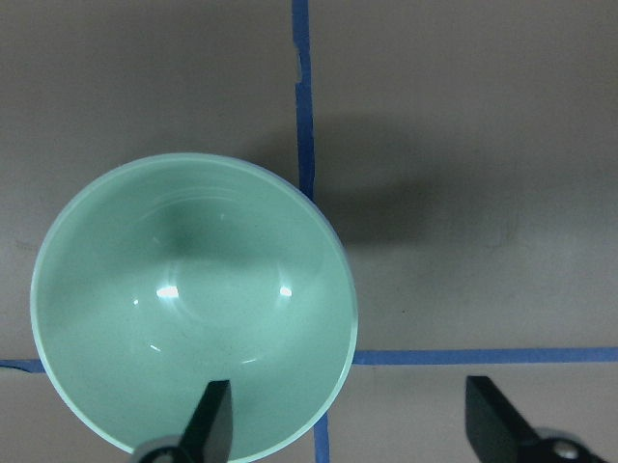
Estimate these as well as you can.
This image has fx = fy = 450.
**Could you work out the distance between point column 244, row 86 and point column 76, row 326 in centimetres? Round it.**
16 centimeters.

**Of point column 76, row 326 and point column 148, row 282, which is a longer way from the camera?**
Point column 148, row 282.

**Range to point column 451, row 309 in centimetres? Round it.**
29 centimeters.

**Range to point column 235, row 41 in centimetres? Round it.**
27 centimeters.

